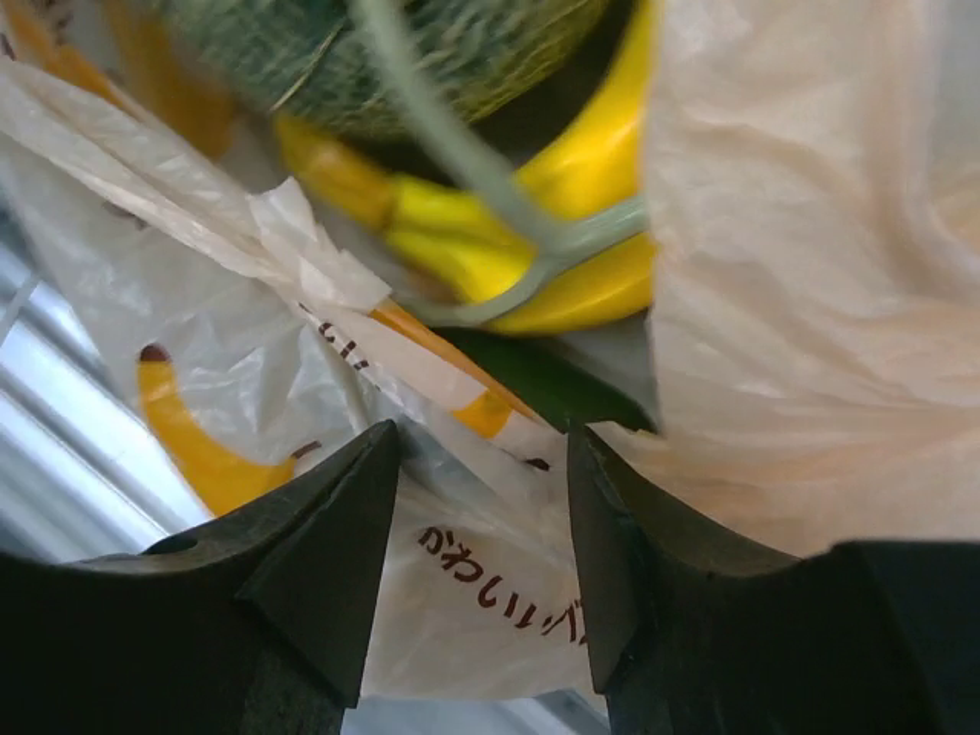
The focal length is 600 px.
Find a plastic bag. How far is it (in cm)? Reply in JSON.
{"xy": [273, 375], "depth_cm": 14.8}
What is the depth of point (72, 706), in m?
0.04
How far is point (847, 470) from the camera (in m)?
0.16
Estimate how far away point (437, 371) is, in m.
0.13
